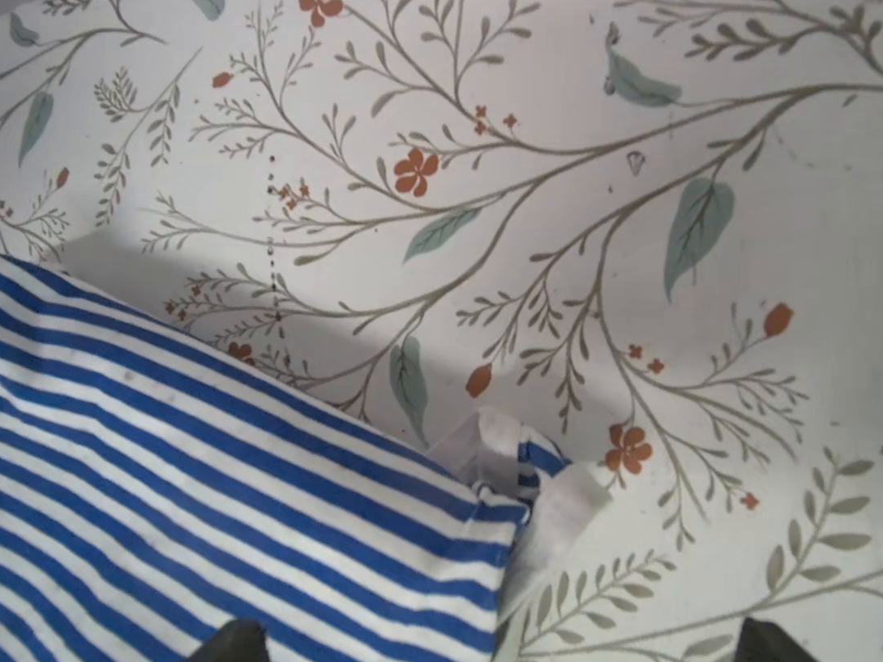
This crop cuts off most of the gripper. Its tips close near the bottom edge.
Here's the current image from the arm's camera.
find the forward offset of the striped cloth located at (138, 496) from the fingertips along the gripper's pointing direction 2.6 in.
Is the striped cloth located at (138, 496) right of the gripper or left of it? Left.
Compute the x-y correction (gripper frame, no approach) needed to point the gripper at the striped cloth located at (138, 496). Left by 4.4 in, down by 1.0 in.
